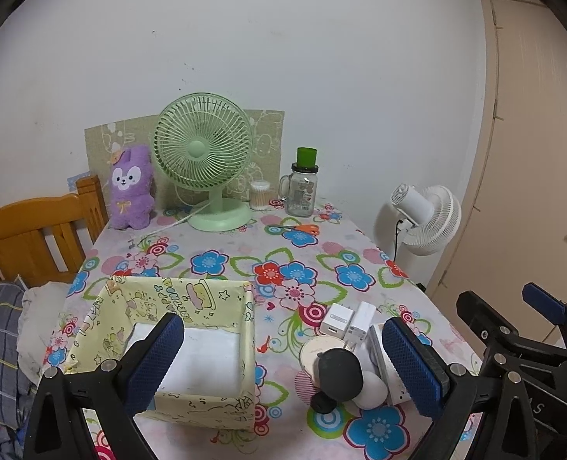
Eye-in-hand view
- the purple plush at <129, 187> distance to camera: 0.51 m.
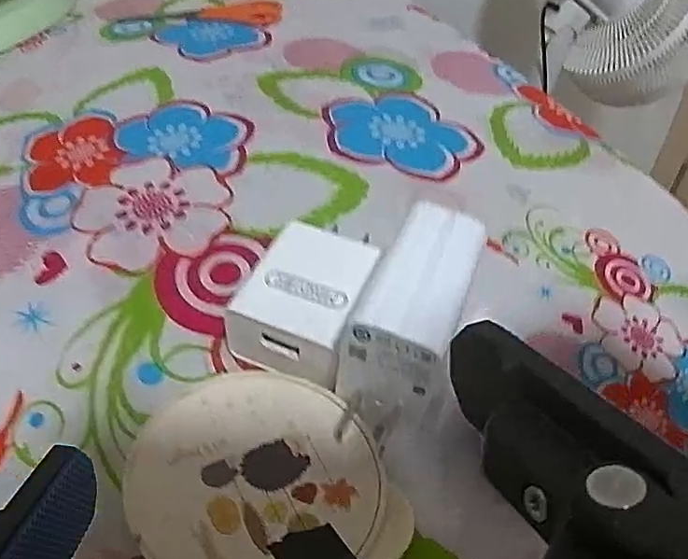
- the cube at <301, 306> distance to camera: 0.17 m.
